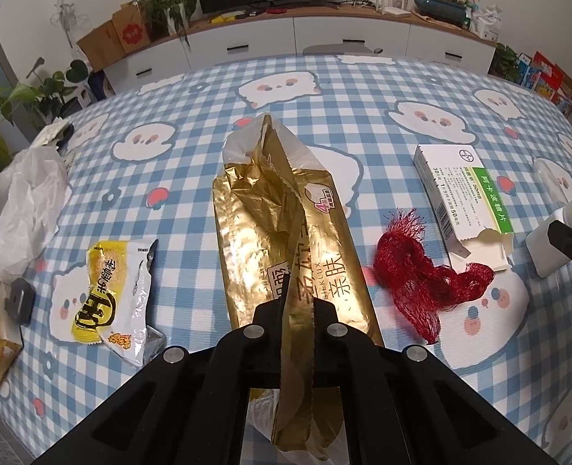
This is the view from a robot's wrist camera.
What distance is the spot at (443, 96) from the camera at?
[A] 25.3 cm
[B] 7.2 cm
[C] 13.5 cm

A

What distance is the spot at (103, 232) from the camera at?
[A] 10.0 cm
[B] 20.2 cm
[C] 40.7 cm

B

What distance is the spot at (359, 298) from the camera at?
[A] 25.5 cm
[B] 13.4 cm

B

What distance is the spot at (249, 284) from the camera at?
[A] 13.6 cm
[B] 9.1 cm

A

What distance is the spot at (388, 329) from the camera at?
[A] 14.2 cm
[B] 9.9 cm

A

